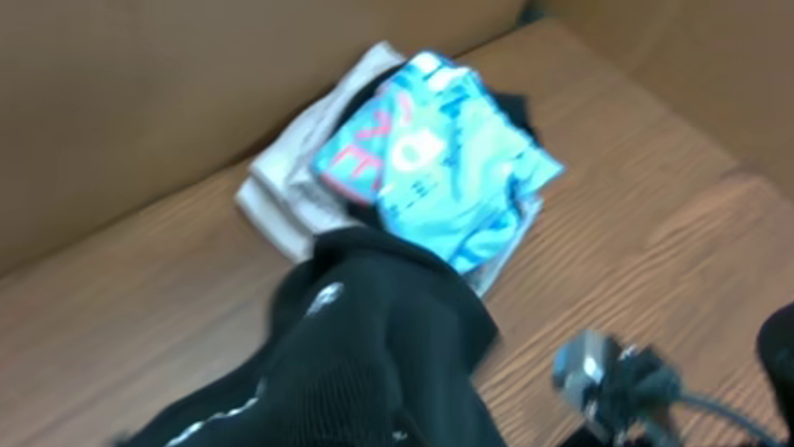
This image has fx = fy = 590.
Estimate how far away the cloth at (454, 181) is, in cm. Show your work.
Physical size ~ 20.4 cm
Endpoints: (370, 99), (515, 240)
Size in the image = sqrt((515 - 370)**2 + (240 - 99)**2) = 202 px
Distance = focal length * physical size / size in the image = 590 * 20.4 / 202 = 59.6 cm
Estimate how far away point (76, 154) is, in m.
0.52
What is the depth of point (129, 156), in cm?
57.5
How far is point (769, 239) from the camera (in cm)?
77.6
